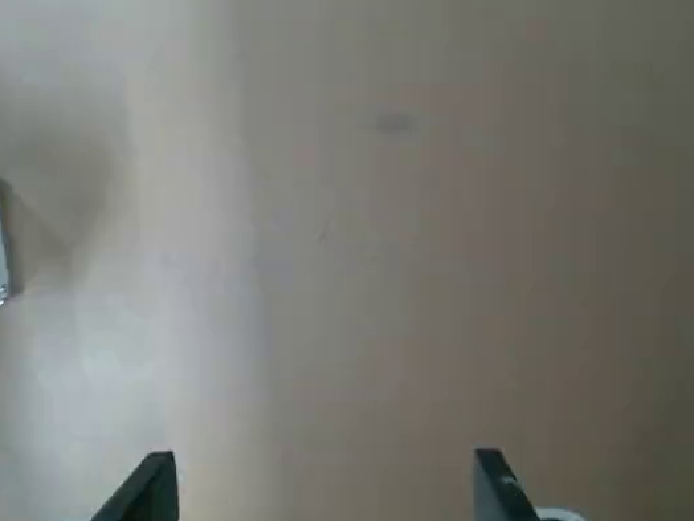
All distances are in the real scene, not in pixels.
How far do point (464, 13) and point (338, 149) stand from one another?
0.674ft

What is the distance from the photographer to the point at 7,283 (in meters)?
0.631

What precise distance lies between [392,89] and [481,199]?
0.163 meters

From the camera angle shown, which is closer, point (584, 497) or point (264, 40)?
point (264, 40)

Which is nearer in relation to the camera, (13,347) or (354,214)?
(354,214)

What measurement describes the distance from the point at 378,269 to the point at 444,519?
336mm

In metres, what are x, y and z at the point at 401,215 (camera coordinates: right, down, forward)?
(0.065, -0.053, 0.607)

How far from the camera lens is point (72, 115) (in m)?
0.614

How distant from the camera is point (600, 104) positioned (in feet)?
1.906

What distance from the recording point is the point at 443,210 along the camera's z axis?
60.4 centimetres

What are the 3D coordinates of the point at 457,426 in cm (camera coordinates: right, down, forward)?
(13.9, 20.8, 63.2)

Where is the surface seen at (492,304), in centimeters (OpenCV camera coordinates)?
(17.5, 5.3, 61.3)

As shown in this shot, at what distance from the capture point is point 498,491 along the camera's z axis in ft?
0.380

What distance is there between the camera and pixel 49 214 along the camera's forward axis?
0.629 meters

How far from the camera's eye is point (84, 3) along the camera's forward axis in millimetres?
599

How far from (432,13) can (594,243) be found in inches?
12.73

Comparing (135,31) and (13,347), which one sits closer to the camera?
(135,31)

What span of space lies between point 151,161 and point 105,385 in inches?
11.36

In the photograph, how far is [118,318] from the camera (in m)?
0.640

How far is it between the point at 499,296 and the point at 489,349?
0.219 ft

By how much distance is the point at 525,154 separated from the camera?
592 millimetres
